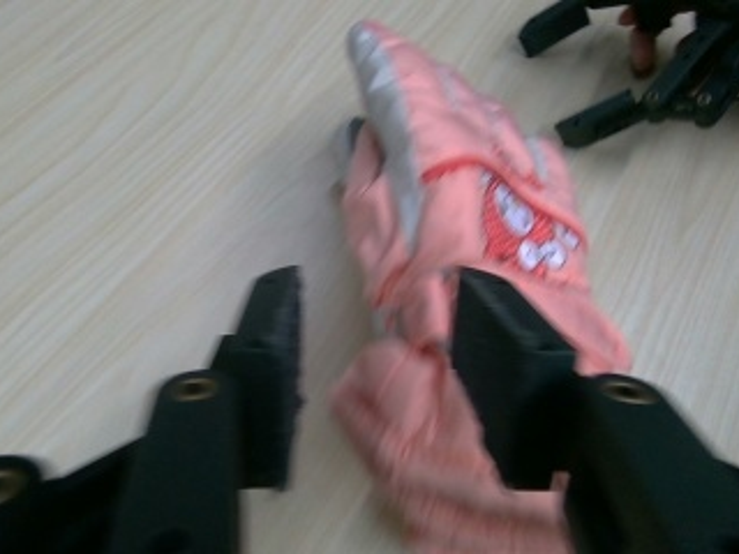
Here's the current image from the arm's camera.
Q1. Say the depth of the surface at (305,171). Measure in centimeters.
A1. I'd estimate 27.0 cm.

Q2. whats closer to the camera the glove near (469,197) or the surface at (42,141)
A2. The glove near (469,197) is the nearer one.

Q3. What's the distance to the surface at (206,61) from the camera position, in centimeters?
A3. Close to 29.6 cm.

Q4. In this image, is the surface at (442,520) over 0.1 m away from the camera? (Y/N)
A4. Y

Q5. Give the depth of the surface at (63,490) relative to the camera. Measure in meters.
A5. The camera is 0.059 m from the surface at (63,490).

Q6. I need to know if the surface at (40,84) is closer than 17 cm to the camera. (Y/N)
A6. N

